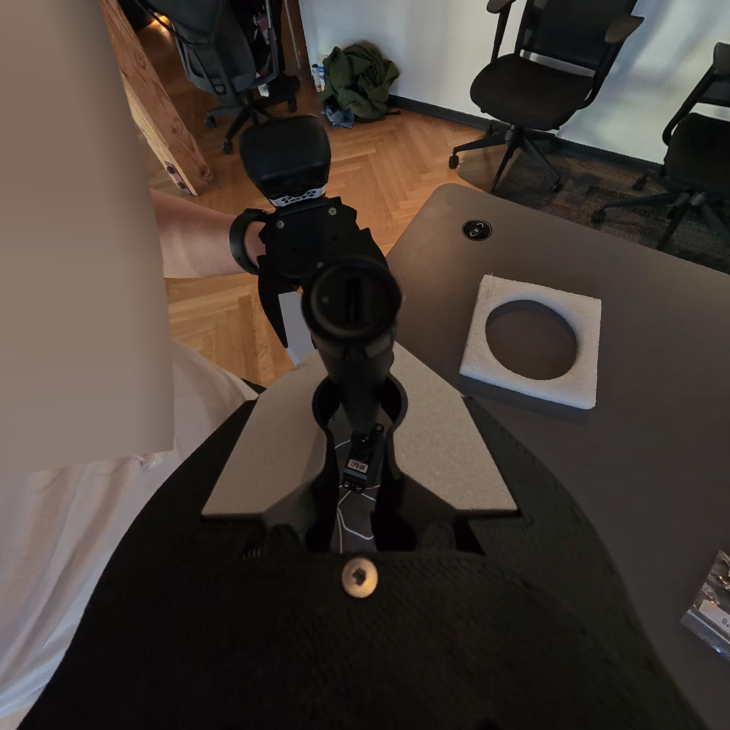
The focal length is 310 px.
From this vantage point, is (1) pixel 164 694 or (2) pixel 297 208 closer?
(1) pixel 164 694

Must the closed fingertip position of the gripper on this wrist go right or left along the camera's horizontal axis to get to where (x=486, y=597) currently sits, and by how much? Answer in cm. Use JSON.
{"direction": "right", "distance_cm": 2.1}

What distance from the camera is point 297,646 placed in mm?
43

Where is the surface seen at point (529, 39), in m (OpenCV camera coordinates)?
(0.859, -1.700, 1.600)

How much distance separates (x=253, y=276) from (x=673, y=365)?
5.832 ft

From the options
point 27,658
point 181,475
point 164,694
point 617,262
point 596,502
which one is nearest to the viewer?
point 164,694

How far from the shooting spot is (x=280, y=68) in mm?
2197

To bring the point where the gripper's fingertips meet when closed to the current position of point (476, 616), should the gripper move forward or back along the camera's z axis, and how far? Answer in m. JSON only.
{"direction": "back", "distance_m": 0.107}

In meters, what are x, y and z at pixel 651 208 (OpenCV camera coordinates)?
(1.639, -0.895, 1.752)

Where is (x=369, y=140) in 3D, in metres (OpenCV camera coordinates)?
(0.034, -1.586, 2.164)

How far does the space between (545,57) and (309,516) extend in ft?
8.52

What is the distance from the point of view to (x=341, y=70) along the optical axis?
2.11 metres

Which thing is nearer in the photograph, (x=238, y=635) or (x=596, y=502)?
(x=238, y=635)

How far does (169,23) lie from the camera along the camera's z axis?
1.66 meters

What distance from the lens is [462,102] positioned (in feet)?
6.79

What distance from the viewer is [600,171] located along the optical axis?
1.90 m

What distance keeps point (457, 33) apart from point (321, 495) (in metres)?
2.69

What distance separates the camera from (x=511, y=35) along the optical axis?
5.630ft

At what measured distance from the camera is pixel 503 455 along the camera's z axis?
0.08 m

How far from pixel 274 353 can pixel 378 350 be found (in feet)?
5.00

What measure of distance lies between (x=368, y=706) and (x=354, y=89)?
2973mm

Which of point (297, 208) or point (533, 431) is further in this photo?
point (533, 431)

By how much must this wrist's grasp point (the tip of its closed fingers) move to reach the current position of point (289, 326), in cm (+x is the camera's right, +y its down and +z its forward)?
(-5.5, -1.6, 7.5)

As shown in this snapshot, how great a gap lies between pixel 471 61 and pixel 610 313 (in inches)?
95.37

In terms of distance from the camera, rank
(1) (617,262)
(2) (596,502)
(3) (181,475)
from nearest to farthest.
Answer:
(3) (181,475)
(2) (596,502)
(1) (617,262)

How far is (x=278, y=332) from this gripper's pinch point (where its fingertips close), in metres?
0.10

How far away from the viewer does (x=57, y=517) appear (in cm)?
18.3
